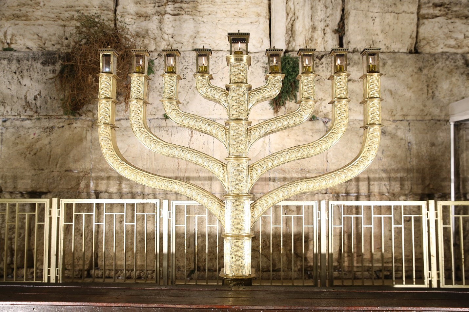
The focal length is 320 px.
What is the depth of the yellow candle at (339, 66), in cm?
216.0
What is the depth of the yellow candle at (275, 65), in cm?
212.7
